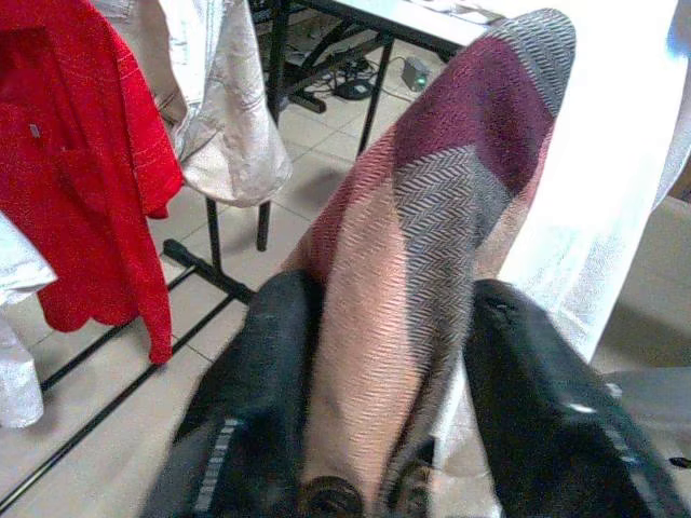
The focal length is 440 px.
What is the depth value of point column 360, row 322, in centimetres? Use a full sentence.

The depth of point column 360, row 322 is 7 centimetres.

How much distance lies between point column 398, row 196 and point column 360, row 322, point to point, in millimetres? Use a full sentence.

From point column 398, row 196 to point column 360, row 322 it is 23 millimetres.

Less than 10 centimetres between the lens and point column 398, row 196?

Yes

